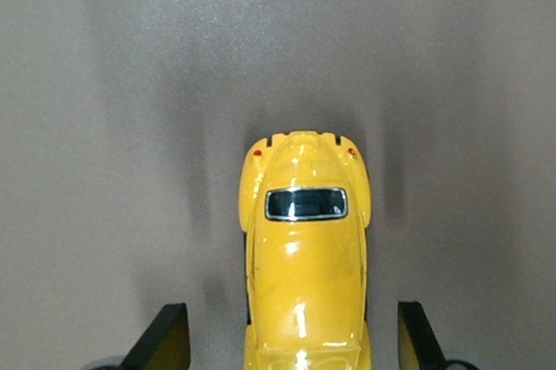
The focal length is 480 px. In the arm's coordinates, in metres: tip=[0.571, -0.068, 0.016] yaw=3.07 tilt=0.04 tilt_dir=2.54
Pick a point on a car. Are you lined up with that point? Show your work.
Car: pixel (304, 272)
Going straight down, the gripper lands at: (293, 317)
Gap right in the image ≈ 0.004 m
Gap up in the image ≈ 0.018 m
Image right, in the arm's axes = (cos(yaw), sin(yaw)) = (cos(3.07), sin(3.07)) = (-0.997, 0.072)
Image up, in the arm's axes = (-sin(yaw), cos(yaw)) = (-0.072, -0.997)
Move = gap right * image right + gap up * image up = 0.004 * (-0.997, 0.072) + 0.018 * (-0.072, -0.997) = (-0.005, -0.018) m
Goal = tip + move = (0.571, -0.068) + (-0.005, -0.018) = (0.566, -0.086) m
Length of the move = sqrt((-0.005)^2 + (-0.018)^2) = 0.019 m
Lined up (within 0.02 m)? 0.019 < 0.02, so yes
